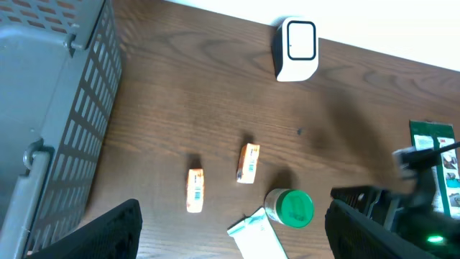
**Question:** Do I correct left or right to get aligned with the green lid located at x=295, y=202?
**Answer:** Right.

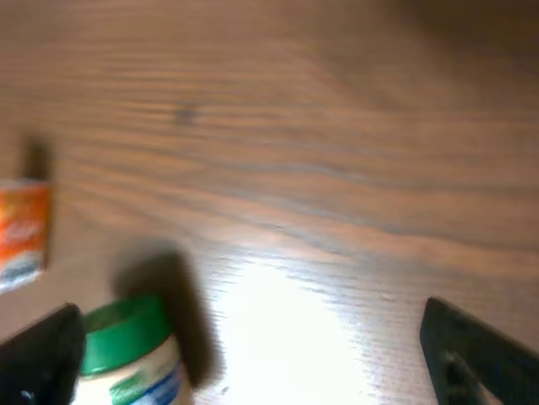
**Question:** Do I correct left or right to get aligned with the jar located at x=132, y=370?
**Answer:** Left.

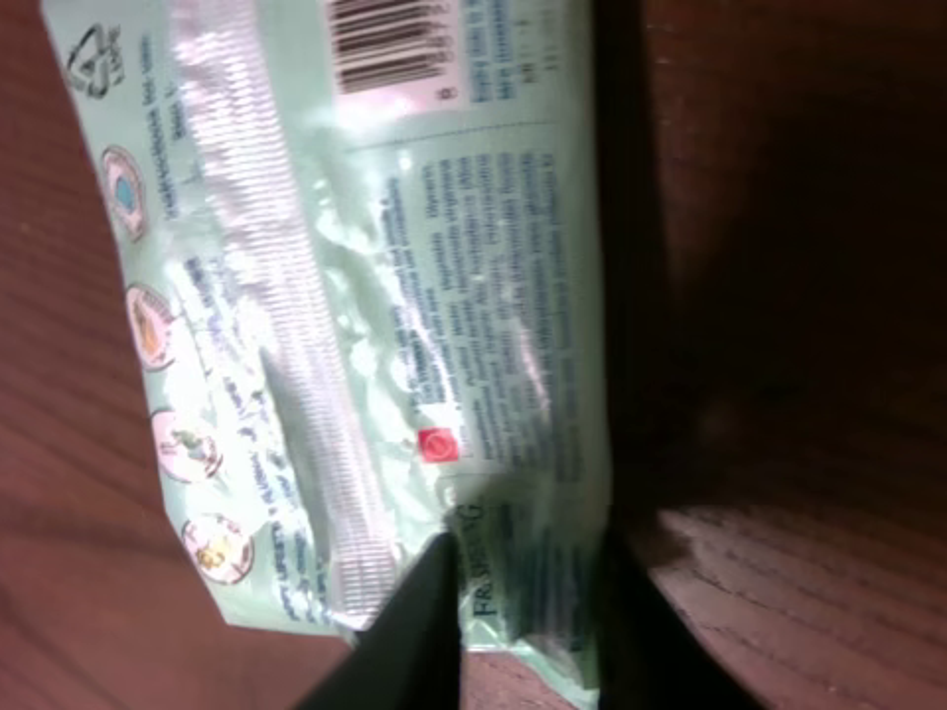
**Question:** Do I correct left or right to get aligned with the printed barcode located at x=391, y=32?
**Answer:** Left.

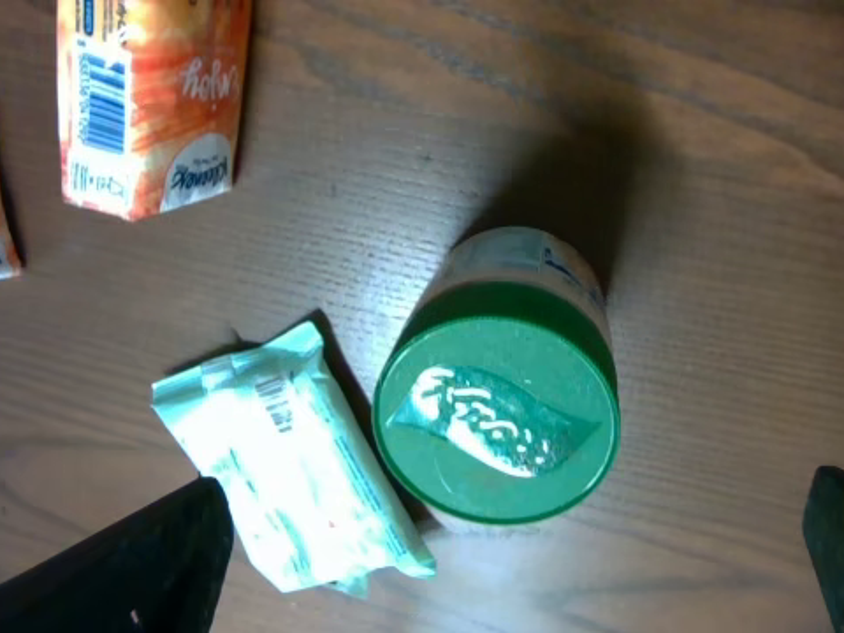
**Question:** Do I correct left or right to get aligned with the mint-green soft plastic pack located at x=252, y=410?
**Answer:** Left.

